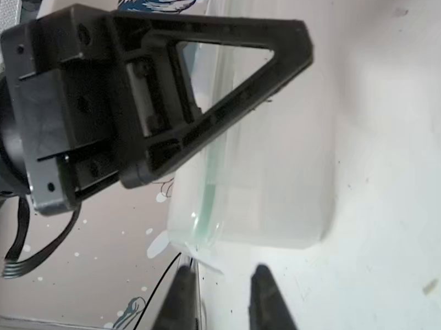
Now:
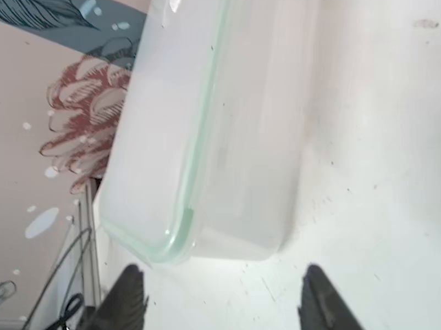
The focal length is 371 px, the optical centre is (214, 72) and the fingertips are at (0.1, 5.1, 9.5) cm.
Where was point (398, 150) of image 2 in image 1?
[382, 140]
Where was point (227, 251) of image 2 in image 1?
[268, 238]
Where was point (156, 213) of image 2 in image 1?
[188, 201]
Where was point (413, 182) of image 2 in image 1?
[392, 170]
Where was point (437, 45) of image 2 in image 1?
[407, 32]
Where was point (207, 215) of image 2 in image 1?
[232, 196]
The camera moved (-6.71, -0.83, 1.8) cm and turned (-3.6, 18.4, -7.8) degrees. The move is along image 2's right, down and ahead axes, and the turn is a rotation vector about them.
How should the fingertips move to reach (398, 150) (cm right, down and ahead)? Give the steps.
In image 1: (382, 140)
Lens distortion: small
Corrected for the turn = (382, 140) rotated by (3.6, -18.4, 7.8) degrees = (244, 124)
Shift in x = 244 - 398 = -154 px
Pixels from centre = 244 - 214 = 30 px
Depth = (focal length × move right - pixels from centre × move ahead) / shift = (371 × (-6.71) - 30 × 1.8) / (-154) = (-2489.41 - 54) / (-154) = -2543.41 / (-154) = 16.5 cm
Right of the camera ≈ 8.2 cm
Down from the camera ≈ 3.2 cm
Offset = (right, down, depth) - fingertips = (8.2, 3.2, 16.5) - (0.1, 5.1, 9.5) = (8.1, -1.9, 7.0) cm
Between the fingers? no
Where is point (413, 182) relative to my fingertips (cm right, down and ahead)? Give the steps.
In image 1: (392, 170)
Lens distortion: small
Corrected for the turn = (392, 170) rotated by (3.6, -18.4, 7.8) degrees = (248, 151)
Shift in x = 248 - 413 = -165 px
Pixels from centre = 248 - 214 = 34 px
Depth = (focal length × move right - pixels from centre × move ahead) / shift = (371 × (-6.71) - 34 × 1.8) / (-165) = (-2489.41 - 61.2) / (-165) = -2550.61 / (-165) = 15.5 cm
Right of the camera ≈ 8.3 cm
Down from the camera ≈ 4.3 cm
Offset = (right, down, depth) - fingertips = (8.3, 4.3, 15.5) - (0.1, 5.1, 9.5) = (8.2, -0.8, 6.0) cm
Between the fingers? no
